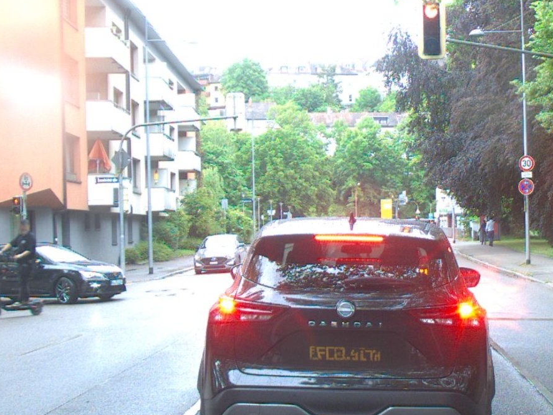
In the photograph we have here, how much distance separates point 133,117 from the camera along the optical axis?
44869mm

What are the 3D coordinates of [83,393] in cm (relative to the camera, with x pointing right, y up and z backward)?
(-187, -173, -1009)

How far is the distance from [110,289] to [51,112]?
1170 cm

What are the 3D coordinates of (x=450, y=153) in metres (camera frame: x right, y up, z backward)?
(10.37, 3.05, -59.43)

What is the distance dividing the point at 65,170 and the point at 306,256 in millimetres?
32010

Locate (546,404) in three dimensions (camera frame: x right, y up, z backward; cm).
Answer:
(246, -172, -897)

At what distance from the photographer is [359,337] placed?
5691 mm

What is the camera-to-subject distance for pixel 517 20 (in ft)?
163

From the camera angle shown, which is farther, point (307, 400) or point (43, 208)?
point (43, 208)

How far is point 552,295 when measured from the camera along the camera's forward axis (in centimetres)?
2370

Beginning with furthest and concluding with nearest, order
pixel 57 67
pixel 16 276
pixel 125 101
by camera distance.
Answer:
pixel 125 101 > pixel 57 67 > pixel 16 276

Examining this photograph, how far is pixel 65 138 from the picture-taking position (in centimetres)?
3687

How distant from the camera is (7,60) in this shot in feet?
116

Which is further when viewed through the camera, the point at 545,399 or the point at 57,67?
the point at 57,67

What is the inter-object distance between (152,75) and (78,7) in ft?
54.9

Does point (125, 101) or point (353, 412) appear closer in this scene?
point (353, 412)

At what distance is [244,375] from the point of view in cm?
582

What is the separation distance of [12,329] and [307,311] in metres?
13.7

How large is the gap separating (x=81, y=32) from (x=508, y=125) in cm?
1834

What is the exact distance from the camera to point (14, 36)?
35240mm

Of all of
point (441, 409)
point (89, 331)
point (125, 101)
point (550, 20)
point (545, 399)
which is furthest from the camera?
point (125, 101)

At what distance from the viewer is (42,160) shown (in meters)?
35.1

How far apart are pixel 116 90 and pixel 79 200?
948 cm
